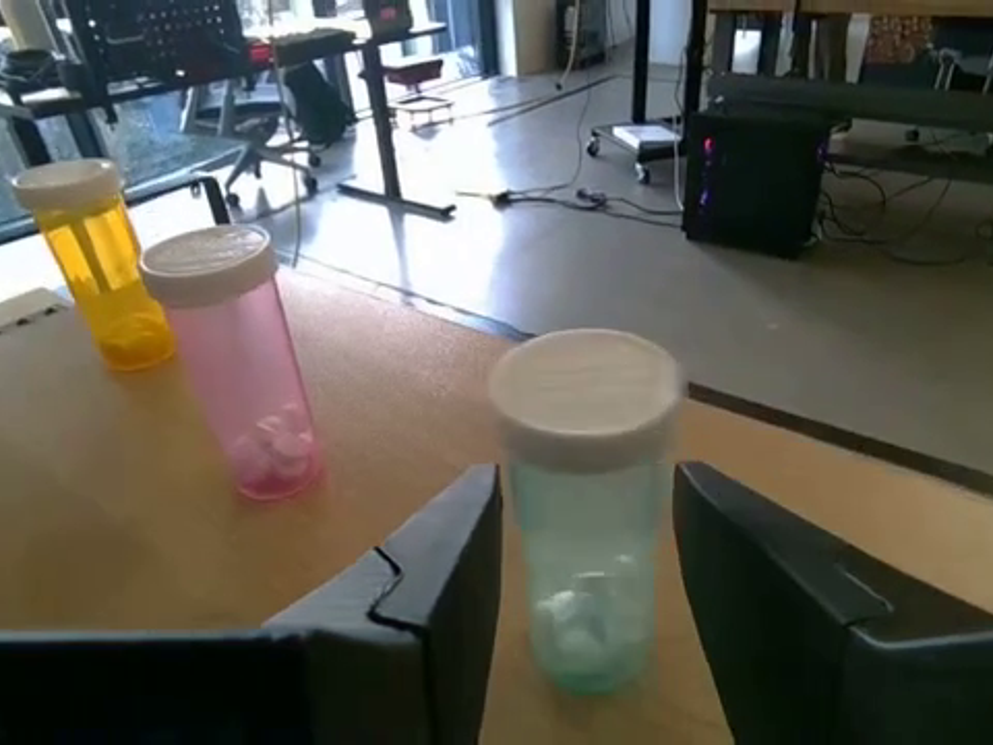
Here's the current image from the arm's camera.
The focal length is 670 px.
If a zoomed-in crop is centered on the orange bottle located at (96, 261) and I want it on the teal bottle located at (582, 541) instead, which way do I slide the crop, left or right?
Right.
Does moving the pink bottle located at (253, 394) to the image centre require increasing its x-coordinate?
Yes.
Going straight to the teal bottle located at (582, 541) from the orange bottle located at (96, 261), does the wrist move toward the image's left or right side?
Right.
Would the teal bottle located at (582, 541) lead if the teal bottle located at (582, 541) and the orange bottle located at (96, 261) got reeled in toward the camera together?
Yes.
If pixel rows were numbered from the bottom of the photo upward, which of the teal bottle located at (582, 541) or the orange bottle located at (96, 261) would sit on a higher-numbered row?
The orange bottle.
